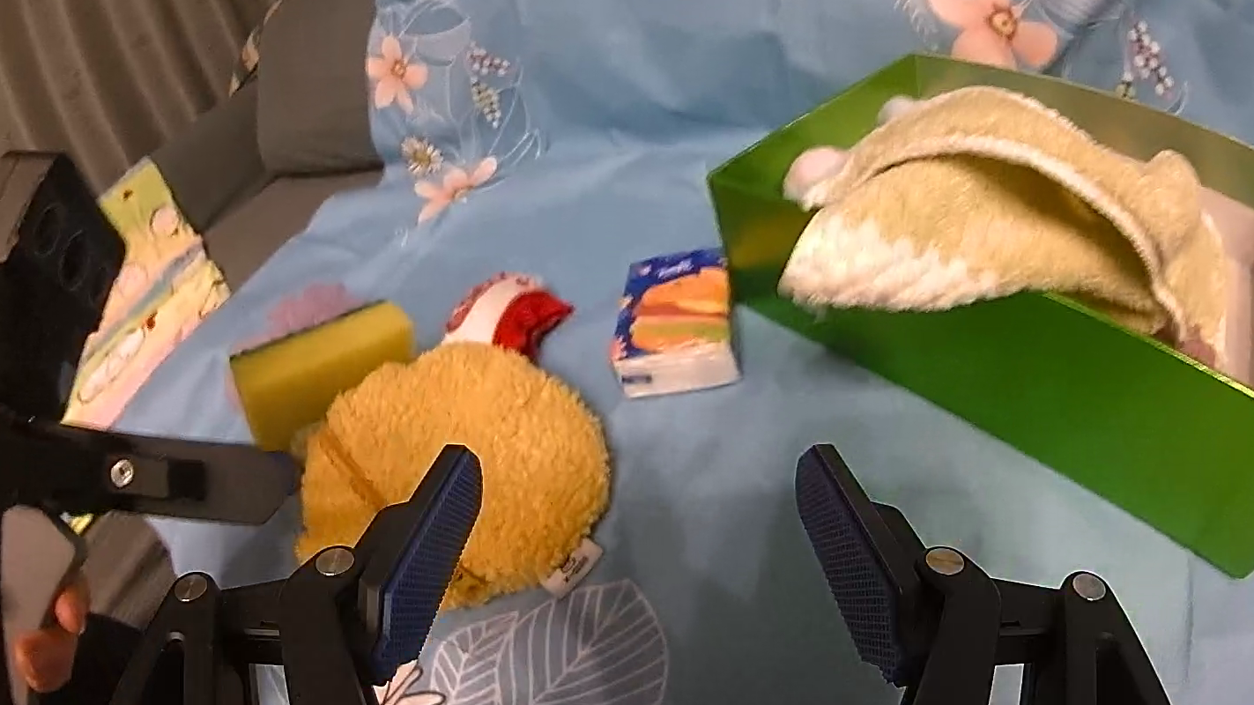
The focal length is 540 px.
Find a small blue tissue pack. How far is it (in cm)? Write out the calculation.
Pixel: (676, 324)
Opposite edges: (615, 330), (729, 316)
Apparent size = √((729 − 615)² + (330 − 316)²) = 115 px
Actual size ≈ 4.9 cm
Depth = focal length × actual size / apparent size = 540 × 4.9 / 115 = 23.0 cm
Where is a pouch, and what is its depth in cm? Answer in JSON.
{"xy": [534, 448], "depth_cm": 19.0}
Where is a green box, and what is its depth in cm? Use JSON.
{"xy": [1042, 377], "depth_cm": 13.2}
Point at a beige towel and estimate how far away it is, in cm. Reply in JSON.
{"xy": [998, 210], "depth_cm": 11.8}
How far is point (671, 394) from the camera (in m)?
0.228
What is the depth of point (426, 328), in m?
0.325
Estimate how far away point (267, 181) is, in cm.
89.3
